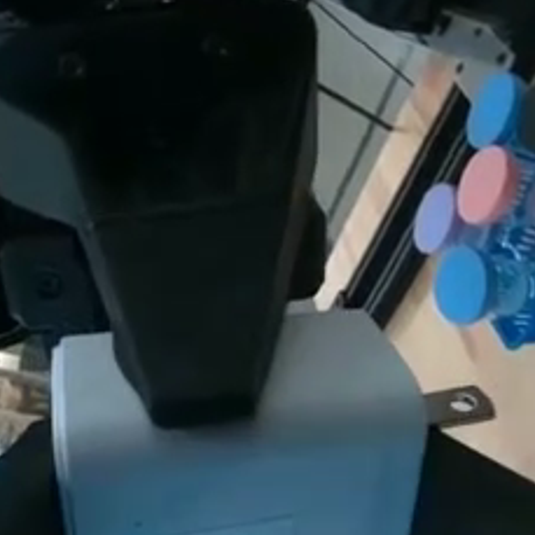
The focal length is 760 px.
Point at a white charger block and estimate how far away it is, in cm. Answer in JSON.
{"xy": [237, 522], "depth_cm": 8.6}
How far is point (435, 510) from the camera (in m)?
0.088
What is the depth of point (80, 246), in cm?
16.7
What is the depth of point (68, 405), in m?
0.086
